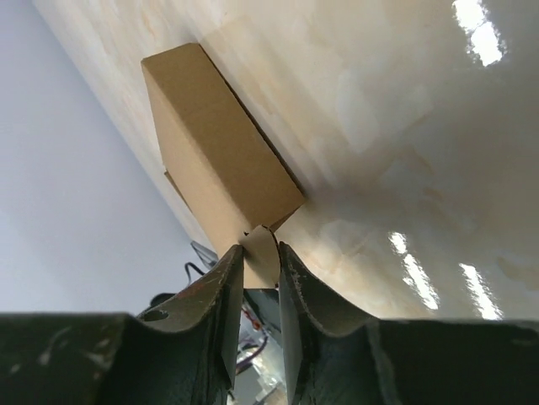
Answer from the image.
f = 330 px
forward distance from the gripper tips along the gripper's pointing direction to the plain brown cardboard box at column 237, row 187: 0.7 centimeters
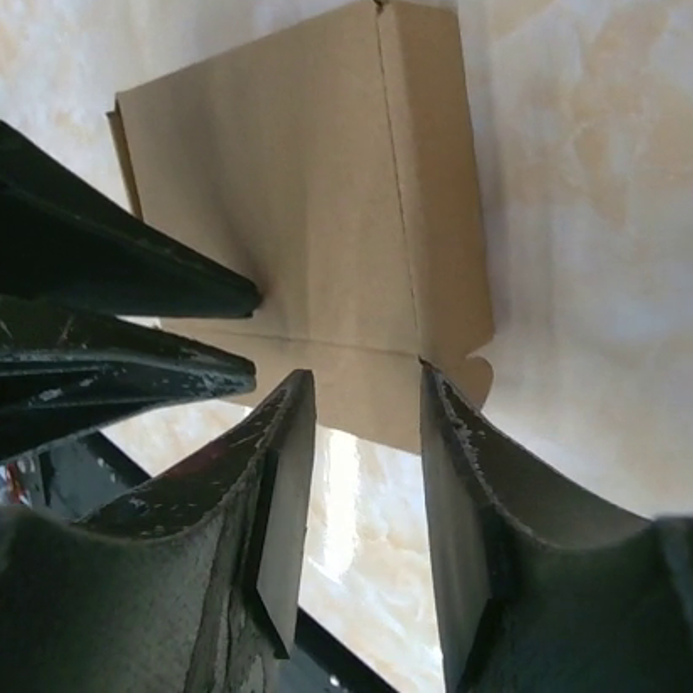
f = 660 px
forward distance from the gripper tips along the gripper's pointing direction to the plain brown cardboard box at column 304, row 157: 5.4 centimeters
